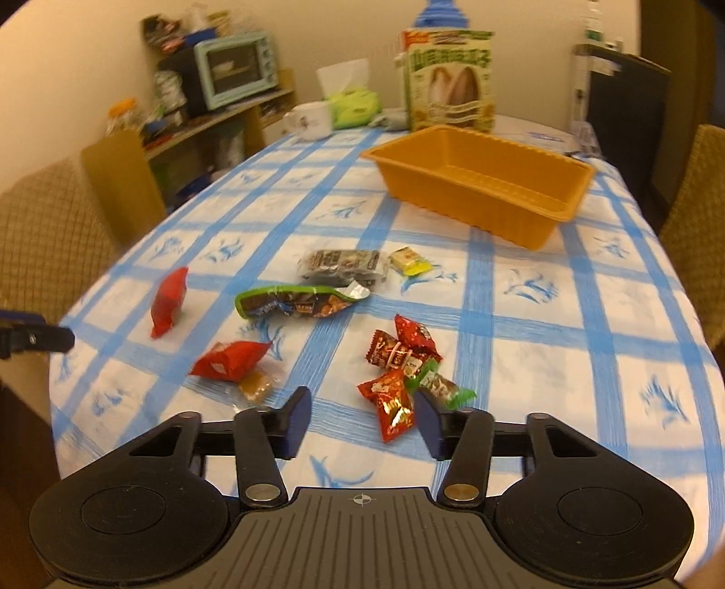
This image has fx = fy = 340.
Distance (the surface at <282, 132>, the dark packet at pixel <345, 265>):
133.5 cm
Distance (the red candy at pixel <390, 401>, the orange tray at pixel <530, 217>):
23.4 cm
Distance (the surface at <651, 284>, the surface at <242, 234>):
51.0 cm
Distance (the surface at <111, 210>, the surface at <251, 392>):
117.7 cm
Distance (the surface at <446, 371>, the surface at <335, 61>):
147.6 cm
